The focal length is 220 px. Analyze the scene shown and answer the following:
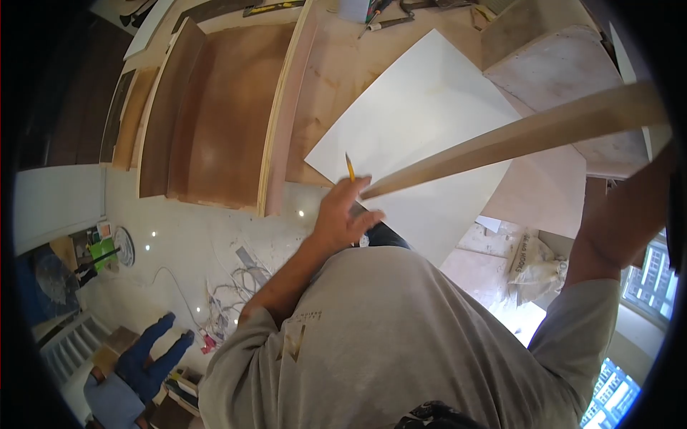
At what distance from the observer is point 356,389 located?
5.83 inches

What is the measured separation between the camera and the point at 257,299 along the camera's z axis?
1.120 feet

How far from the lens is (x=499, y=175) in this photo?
0.586 m

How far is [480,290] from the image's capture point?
1516mm

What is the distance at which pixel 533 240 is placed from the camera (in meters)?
1.455

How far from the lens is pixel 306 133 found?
0.551 m

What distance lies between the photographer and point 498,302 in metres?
1.618

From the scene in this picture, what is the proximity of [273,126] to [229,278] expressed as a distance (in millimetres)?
1352

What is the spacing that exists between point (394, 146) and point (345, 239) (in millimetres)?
336

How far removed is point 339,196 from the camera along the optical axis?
36.4cm

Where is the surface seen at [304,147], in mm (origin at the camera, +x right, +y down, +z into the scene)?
(-118, -195, 559)

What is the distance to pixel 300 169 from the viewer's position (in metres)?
0.571

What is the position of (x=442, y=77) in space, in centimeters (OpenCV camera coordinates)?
(29.4, -45.0, 53.6)

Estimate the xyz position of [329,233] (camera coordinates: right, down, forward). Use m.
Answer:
(-0.032, 0.020, 0.359)
